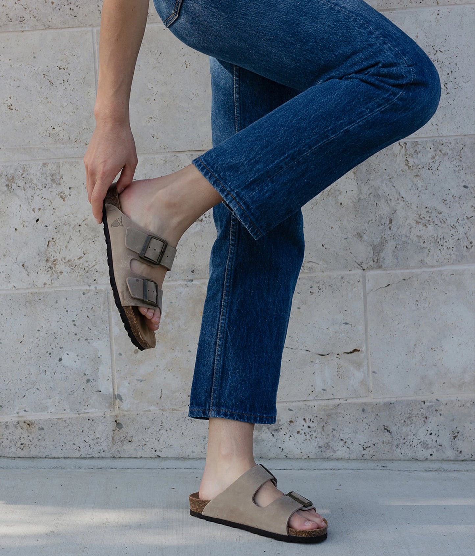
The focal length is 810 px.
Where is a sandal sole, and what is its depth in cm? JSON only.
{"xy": [122, 310], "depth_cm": 118.4}
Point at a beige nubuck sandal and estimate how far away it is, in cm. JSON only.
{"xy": [121, 272], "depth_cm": 119.5}
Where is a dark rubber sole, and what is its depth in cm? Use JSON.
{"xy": [113, 283], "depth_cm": 120.5}
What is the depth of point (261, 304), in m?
1.295
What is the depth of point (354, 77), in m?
1.127
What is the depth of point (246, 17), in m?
1.131
